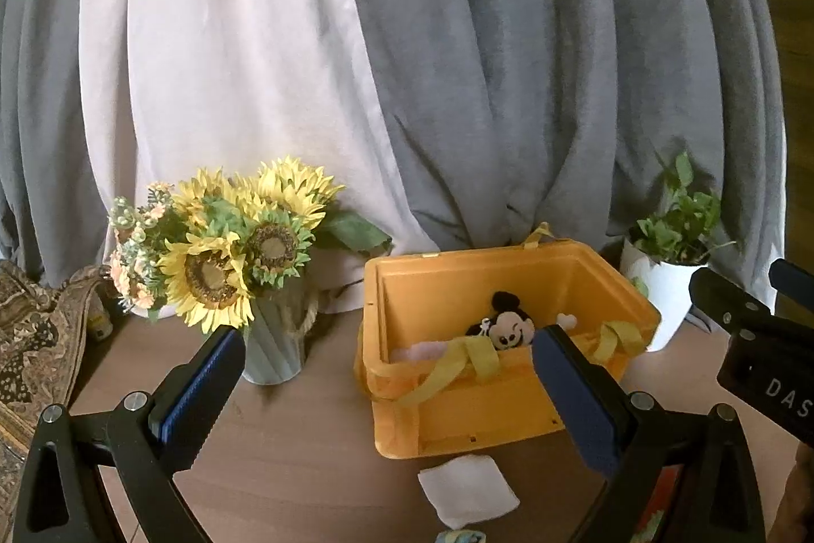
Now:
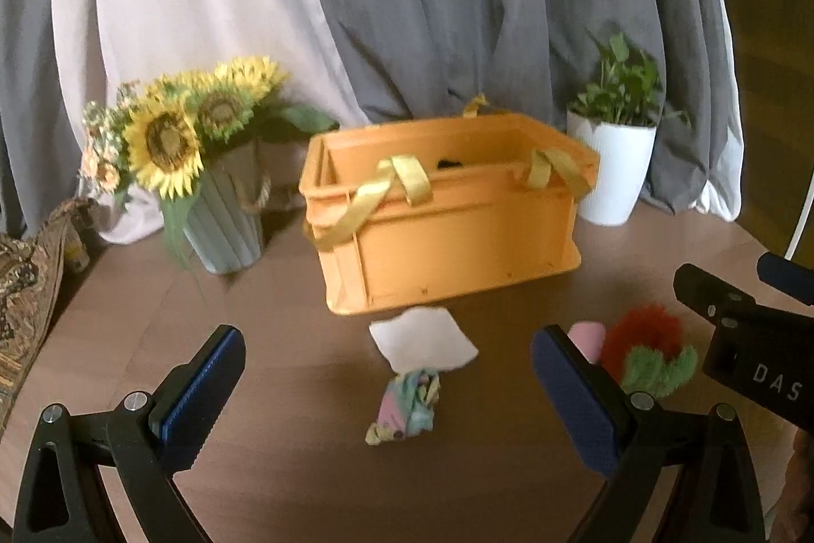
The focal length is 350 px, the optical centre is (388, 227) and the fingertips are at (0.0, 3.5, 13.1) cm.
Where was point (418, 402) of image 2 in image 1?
out of view
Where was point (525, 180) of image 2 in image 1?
[591, 354]
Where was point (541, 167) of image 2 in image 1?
[607, 340]
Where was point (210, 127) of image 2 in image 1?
[260, 270]
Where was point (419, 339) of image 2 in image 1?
[466, 490]
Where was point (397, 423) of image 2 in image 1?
out of view
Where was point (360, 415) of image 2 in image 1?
out of view
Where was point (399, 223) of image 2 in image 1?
[461, 392]
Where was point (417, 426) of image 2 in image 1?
out of view
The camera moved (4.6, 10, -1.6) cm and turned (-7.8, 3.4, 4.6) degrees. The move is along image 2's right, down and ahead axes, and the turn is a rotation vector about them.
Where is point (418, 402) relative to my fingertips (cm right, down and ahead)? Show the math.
In image 1: out of view, so can't triangulate
Estimated depth ≈ 21.9 cm
Right of the camera ≈ 2.1 cm
Down from the camera ≈ 12.0 cm
Offset = (right, down, depth) - fingertips = (2.1, 12.0, 21.9) - (0.0, 3.5, 13.1) = (2.1, 8.5, 8.8) cm
Would closing now pinch that exact spot? no
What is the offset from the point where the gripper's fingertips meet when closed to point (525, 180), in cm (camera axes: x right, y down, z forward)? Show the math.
In image 1: (591, 354)
Lens distortion: too large to triangulate
Estimated depth ≈ 28.7 cm
Right of the camera ≈ 12.0 cm
Down from the camera ≈ -4.1 cm
Offset = (right, down, depth) - fingertips = (12.0, -4.1, 28.7) - (0.0, 3.5, 13.1) = (12.0, -7.6, 15.6) cm
Would closing now pinch that exact spot? no
